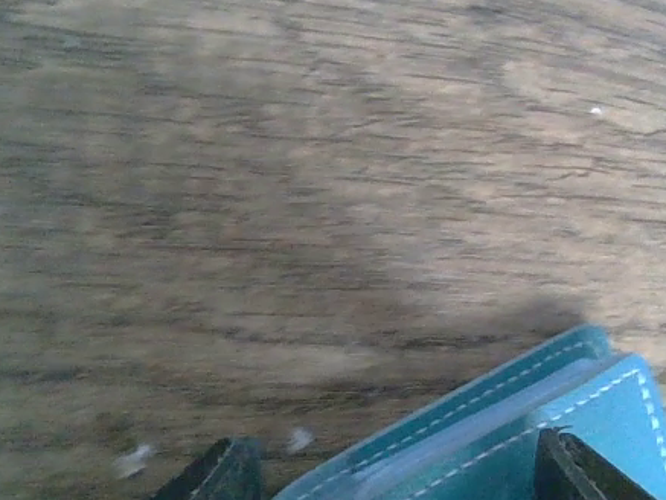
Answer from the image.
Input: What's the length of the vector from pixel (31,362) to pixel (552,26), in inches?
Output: 4.5 in.
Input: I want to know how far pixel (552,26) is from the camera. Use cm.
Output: 12.3 cm.
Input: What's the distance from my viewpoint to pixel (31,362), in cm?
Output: 9.2 cm.
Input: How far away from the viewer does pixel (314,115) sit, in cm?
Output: 10.7 cm.
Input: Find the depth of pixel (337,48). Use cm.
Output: 10.9 cm.
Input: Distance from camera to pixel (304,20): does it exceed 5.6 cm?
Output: Yes.
